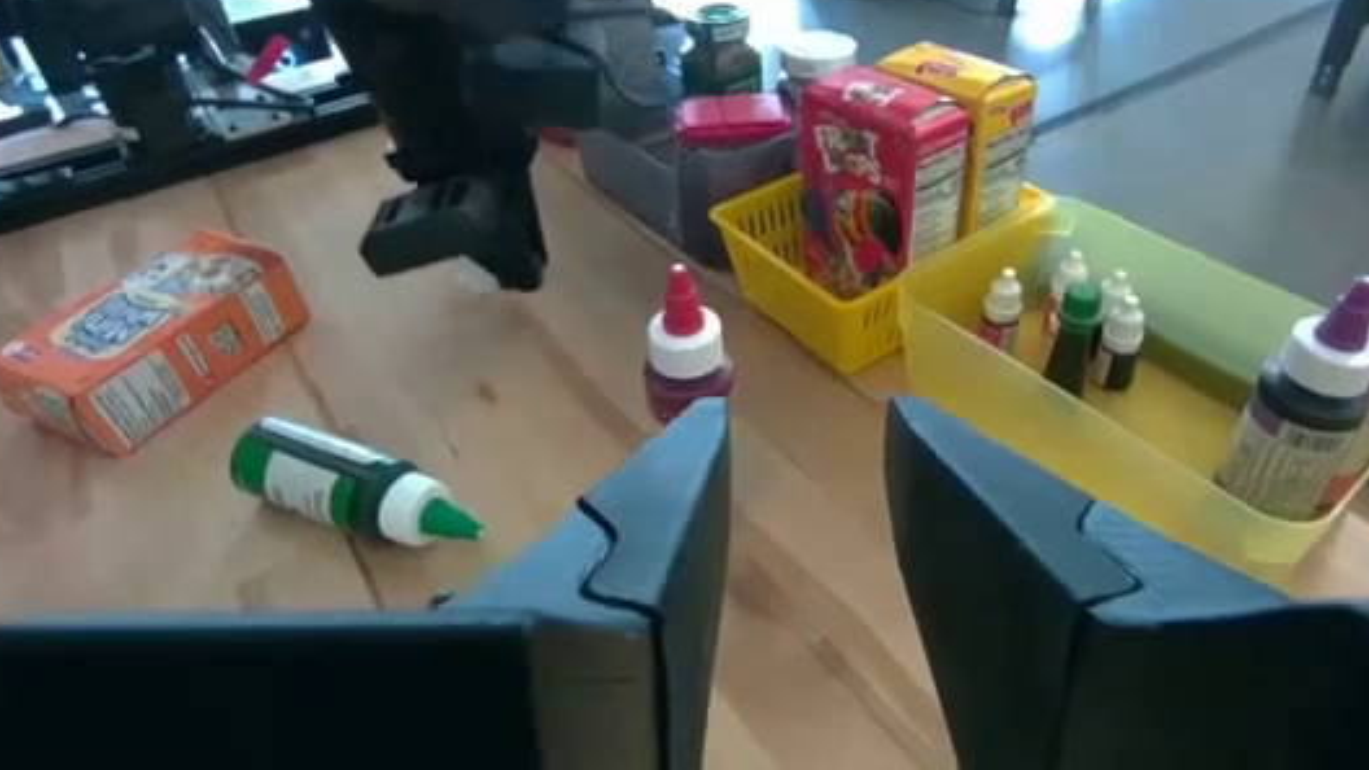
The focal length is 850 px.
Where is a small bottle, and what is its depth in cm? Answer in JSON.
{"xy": [353, 488], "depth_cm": 33.6}
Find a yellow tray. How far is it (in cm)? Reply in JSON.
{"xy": [1131, 444], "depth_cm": 29.5}
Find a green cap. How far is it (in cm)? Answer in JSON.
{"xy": [447, 522], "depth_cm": 33.5}
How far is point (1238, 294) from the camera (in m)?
0.370
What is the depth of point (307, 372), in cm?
44.5
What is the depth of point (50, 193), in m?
0.581
